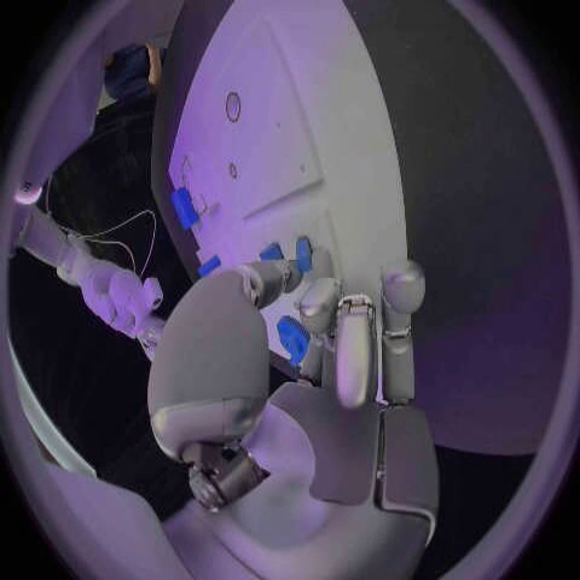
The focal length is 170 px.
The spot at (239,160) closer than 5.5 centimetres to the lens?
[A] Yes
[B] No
B

